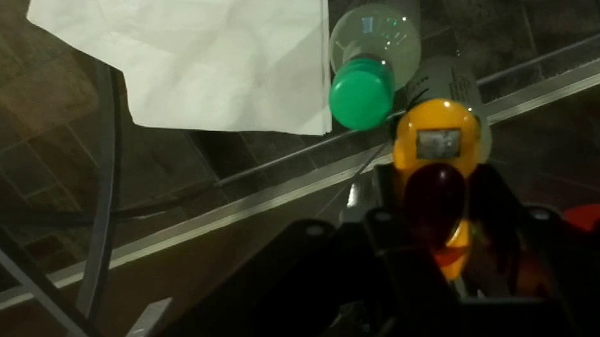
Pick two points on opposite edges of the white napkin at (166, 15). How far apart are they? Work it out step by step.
True size ≈ 23.0 cm
Opposite edges: (29, 9), (327, 23)
Size in pixels = √((327 − 29)² + (23 − 9)²) = 298 px
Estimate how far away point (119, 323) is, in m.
1.155
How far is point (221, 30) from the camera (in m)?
0.340
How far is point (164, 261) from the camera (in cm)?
131.8
